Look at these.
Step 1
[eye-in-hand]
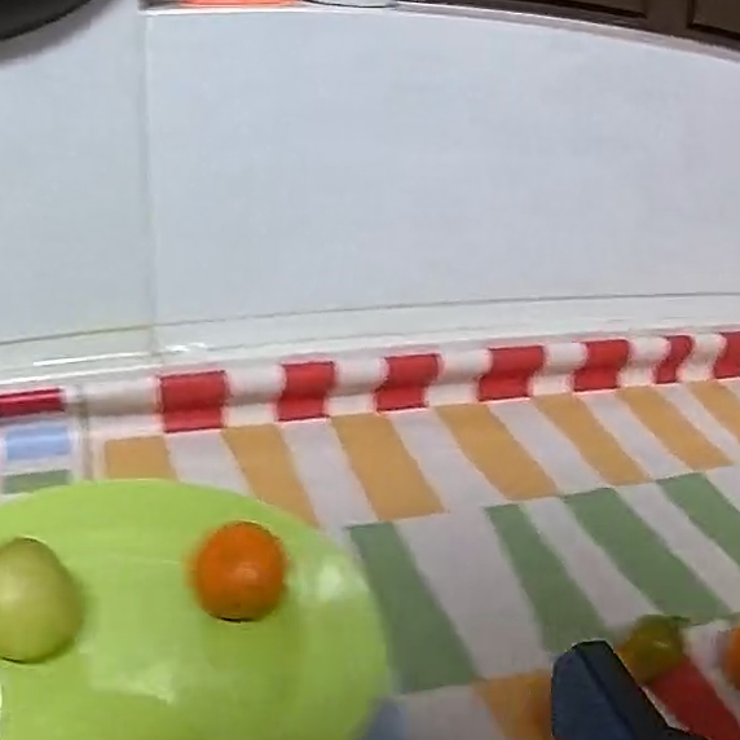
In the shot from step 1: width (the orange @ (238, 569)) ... 4cm.
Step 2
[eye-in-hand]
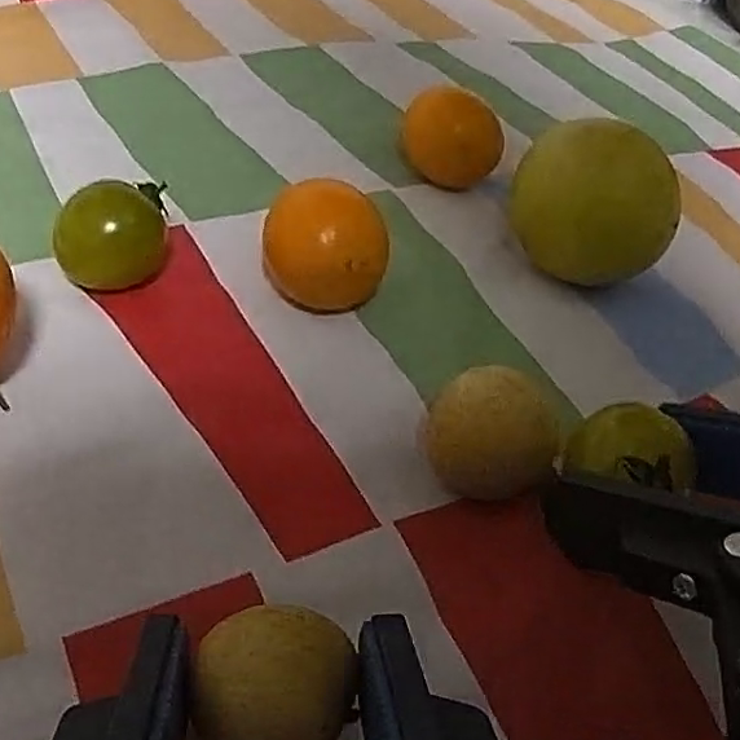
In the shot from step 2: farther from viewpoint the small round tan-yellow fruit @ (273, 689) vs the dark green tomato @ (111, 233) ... The dark green tomato.
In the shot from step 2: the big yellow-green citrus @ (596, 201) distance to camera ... 19cm.
